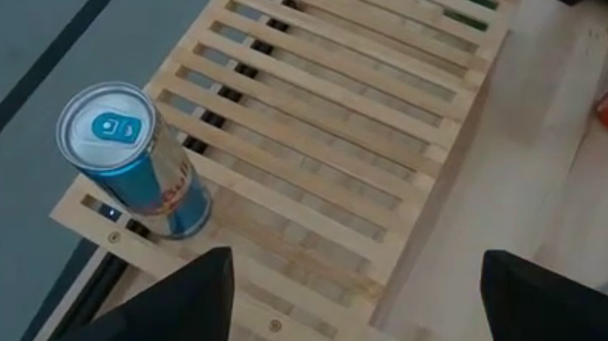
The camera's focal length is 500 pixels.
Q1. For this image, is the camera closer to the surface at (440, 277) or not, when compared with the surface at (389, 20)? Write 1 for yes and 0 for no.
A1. 0

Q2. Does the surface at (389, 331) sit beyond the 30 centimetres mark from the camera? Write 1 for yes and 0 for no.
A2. 1

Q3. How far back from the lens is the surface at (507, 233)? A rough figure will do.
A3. The depth is 53 centimetres.

